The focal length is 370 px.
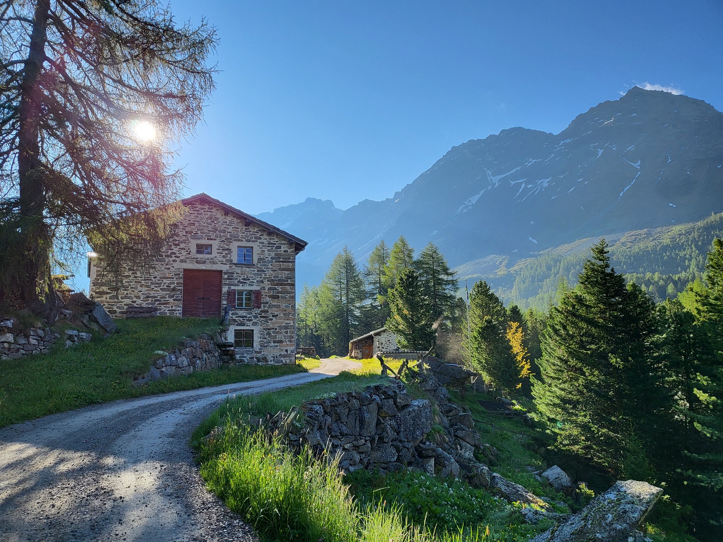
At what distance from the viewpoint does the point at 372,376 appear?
16250mm

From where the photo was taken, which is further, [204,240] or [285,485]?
[204,240]

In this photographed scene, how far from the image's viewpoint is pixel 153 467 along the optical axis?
18.3ft

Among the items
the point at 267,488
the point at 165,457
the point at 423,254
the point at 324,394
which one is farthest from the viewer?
the point at 423,254

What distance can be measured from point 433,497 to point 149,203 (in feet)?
43.5

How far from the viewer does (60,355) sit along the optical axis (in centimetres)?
1195

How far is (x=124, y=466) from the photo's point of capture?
561cm

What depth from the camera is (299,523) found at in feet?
13.4

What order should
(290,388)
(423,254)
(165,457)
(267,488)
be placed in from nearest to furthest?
(267,488)
(165,457)
(290,388)
(423,254)

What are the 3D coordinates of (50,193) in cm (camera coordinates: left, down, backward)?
(926, -230, -1116)

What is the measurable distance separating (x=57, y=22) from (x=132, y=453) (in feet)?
43.6

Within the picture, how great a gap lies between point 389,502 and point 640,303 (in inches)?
771

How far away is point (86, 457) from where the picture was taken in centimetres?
597

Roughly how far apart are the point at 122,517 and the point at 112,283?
21.3 meters

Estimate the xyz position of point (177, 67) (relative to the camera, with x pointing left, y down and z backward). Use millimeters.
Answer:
(6158, -6840, -12555)

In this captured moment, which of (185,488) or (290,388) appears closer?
(185,488)

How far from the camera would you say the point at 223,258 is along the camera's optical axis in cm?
2356

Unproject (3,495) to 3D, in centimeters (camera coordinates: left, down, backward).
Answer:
(438, 275, -459)

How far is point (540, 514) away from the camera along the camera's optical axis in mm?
10266

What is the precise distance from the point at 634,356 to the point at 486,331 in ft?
65.5

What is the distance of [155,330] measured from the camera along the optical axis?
17.9m

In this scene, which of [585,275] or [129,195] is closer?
[129,195]

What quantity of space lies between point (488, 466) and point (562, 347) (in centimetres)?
1108
